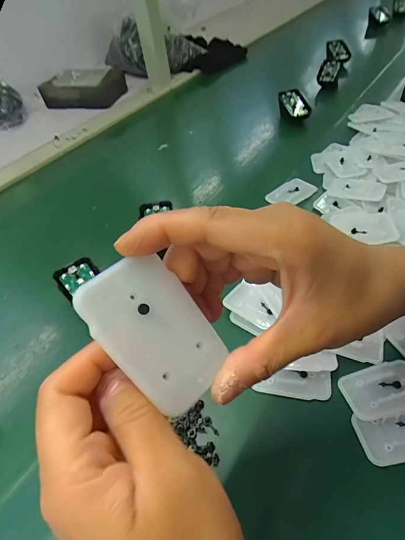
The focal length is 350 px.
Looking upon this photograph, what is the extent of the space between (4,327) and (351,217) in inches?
33.66

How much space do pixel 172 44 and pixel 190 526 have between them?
978 millimetres

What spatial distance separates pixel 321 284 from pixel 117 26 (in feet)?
3.250

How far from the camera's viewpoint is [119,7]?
86.2 cm

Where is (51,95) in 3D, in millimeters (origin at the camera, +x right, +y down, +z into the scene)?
(-326, -377, 799)

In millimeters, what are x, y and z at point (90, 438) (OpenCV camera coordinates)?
(-41, 62, 127)

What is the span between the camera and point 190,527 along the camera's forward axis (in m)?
0.112

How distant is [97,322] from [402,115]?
0.628 meters

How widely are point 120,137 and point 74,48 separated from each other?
1.169ft

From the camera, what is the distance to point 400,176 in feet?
1.454

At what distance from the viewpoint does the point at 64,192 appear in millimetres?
864

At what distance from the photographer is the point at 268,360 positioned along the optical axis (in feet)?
0.490

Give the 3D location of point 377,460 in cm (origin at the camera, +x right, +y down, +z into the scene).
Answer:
(12.9, 14.1, 24.1)

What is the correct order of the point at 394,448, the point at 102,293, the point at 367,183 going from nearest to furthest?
the point at 102,293 < the point at 394,448 < the point at 367,183

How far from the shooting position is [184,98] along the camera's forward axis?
1.008m

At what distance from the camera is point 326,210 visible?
0.445 meters

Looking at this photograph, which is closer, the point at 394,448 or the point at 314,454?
the point at 394,448

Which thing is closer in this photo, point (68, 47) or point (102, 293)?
point (102, 293)

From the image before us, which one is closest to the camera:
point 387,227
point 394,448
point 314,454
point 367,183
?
point 394,448

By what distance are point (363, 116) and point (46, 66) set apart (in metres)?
0.878

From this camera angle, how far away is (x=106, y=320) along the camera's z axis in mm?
143

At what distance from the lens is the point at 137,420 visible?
5.23 inches

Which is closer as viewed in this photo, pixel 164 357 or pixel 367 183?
pixel 164 357
